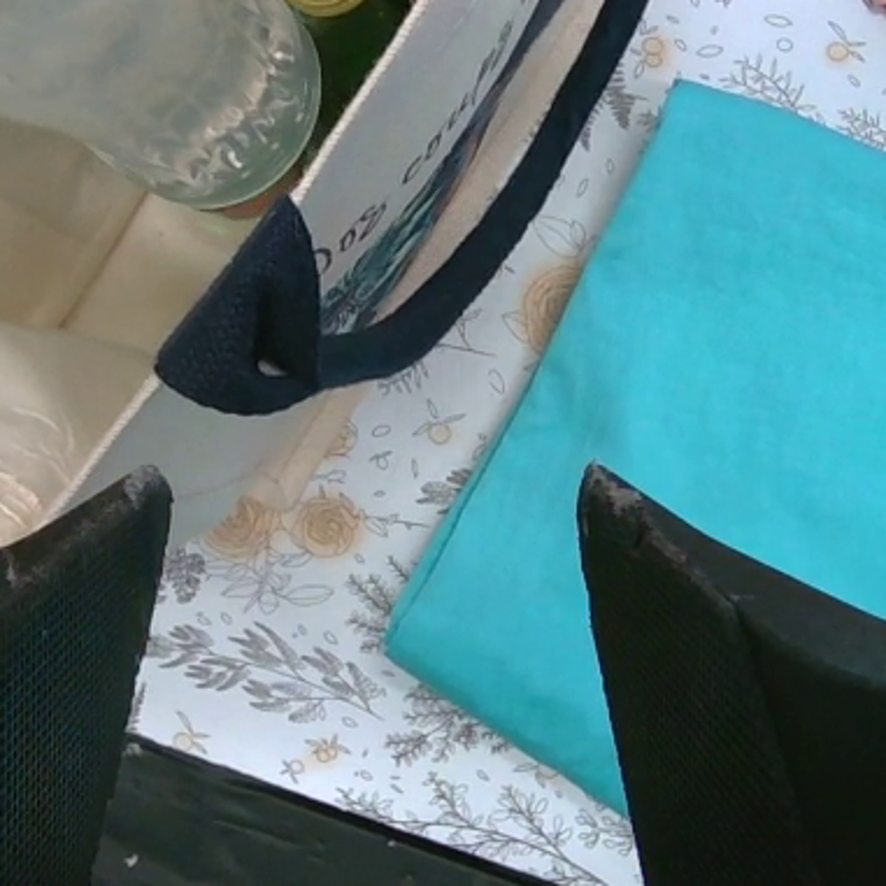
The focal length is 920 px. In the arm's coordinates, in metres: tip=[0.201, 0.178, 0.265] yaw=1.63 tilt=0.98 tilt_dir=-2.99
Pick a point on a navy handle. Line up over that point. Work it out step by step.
Navy handle: at (249, 354)
Going straight down, the gripper lands at: (457, 475)
Offset right in the picture: about -0.022 m
Offset up in the picture: about 0.022 m
Picture right, in the arm's axes = (cos(yaw), sin(yaw)) = (cos(1.63), sin(1.63)) = (-0.059, 0.998)
Picture up, in the arm's axes = (-sin(yaw), cos(yaw)) = (-0.998, -0.059)
Move = offset right * picture right + offset up * picture up = -0.022 * (-0.059, 0.998) + 0.022 * (-0.998, -0.059) = (-0.021, -0.023) m
Target = tip + move = (0.201, 0.178) + (-0.021, -0.023) = (0.180, 0.155) m
Length of the move = sqrt((-0.021)^2 + (-0.023)^2) = 0.031 m
Lined up before the move (within 0.02 m)? 0.031 >= 0.02, so no
